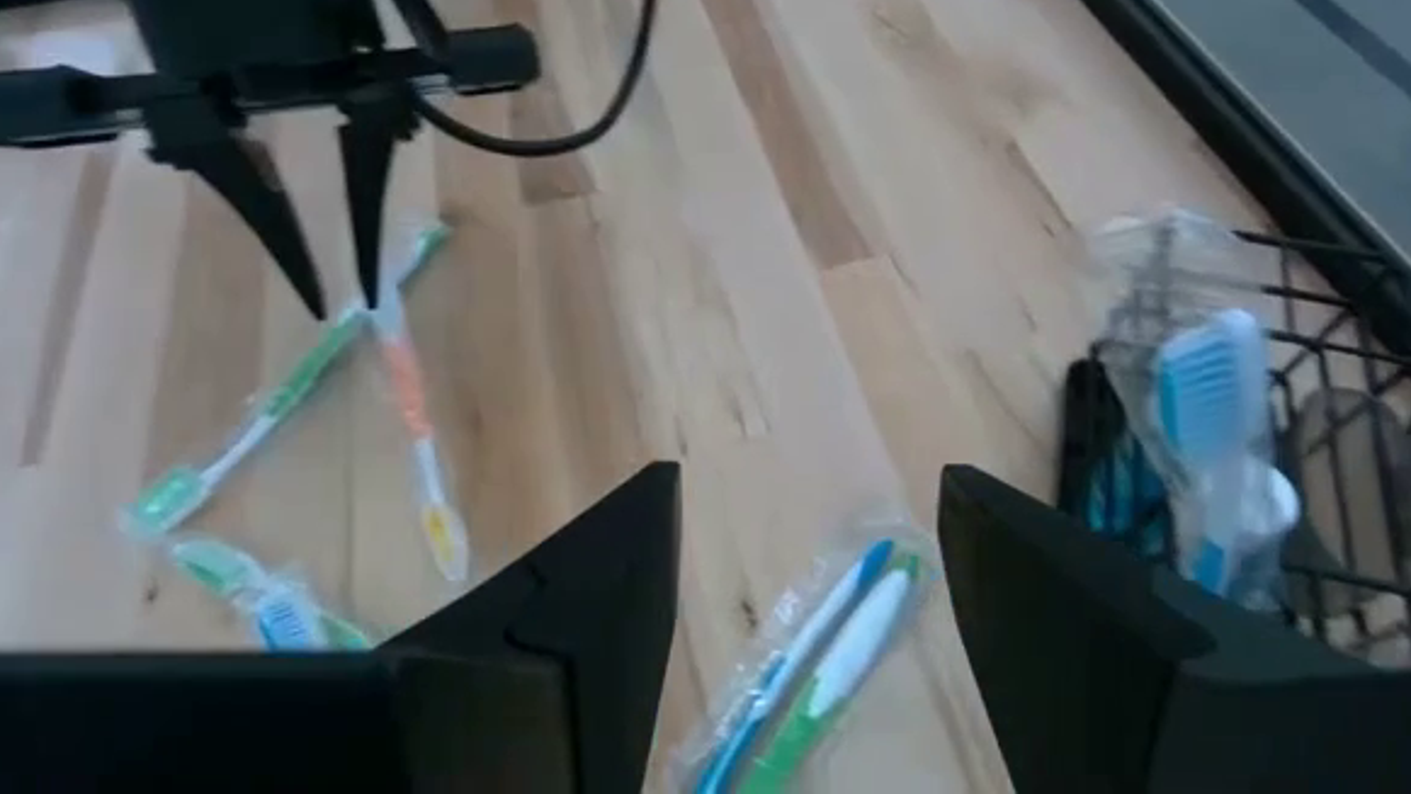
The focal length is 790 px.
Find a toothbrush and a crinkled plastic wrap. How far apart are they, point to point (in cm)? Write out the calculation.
Toothbrush: pixel (863, 574), depth: about 29.0 cm
Crinkled plastic wrap: pixel (841, 615), depth: about 28.3 cm
Gap in the image plane: about 1.6 cm
Depth gap = 29.0 - 28.3 = 0.7 cm
Distance = sqrt(gap in the image plane^2 + depth gap^2) = sqrt(1.6^2 + 0.7^2) = 1.7 cm
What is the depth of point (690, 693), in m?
0.278
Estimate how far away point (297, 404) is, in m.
0.349
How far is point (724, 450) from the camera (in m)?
0.330
